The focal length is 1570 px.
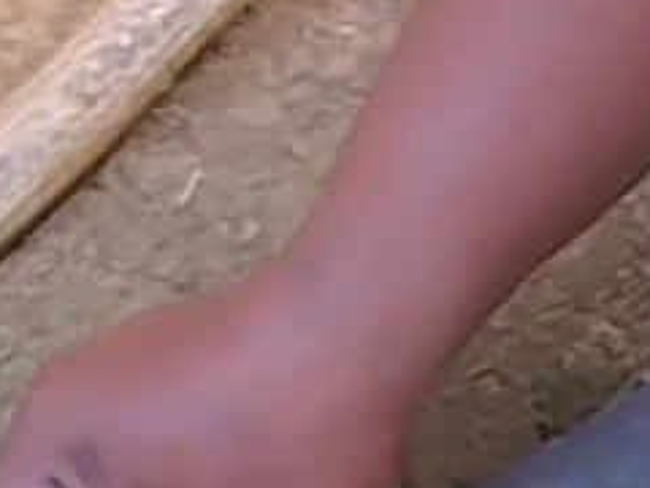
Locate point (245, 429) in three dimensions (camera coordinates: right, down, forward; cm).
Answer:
(-1.8, 4.3, 36.0)

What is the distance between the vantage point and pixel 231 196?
49.7 cm

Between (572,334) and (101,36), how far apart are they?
0.175m

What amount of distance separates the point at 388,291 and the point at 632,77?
0.234 ft

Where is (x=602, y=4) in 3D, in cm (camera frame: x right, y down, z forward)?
(5.7, -4.9, 33.0)

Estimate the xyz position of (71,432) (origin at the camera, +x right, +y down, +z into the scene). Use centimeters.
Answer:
(-5.9, 4.4, 36.3)

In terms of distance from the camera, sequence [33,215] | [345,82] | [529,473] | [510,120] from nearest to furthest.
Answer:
[510,120], [529,473], [33,215], [345,82]

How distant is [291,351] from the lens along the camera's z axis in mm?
364

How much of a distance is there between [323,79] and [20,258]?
12.1 cm

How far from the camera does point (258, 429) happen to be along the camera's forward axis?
0.360 meters

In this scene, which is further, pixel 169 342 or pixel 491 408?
pixel 491 408

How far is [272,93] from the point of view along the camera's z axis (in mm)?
525

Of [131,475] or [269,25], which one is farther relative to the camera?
[269,25]

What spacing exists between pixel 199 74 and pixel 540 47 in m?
0.209

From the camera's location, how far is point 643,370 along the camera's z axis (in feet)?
1.548

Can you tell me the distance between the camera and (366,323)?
35.9 centimetres

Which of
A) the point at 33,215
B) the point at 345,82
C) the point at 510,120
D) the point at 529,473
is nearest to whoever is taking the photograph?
the point at 510,120

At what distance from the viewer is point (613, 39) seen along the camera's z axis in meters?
0.332

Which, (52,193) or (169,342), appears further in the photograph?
(52,193)

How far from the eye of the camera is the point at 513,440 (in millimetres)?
457

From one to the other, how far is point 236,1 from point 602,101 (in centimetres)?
20.6

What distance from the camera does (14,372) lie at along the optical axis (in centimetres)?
46.7

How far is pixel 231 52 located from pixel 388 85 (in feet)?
0.553
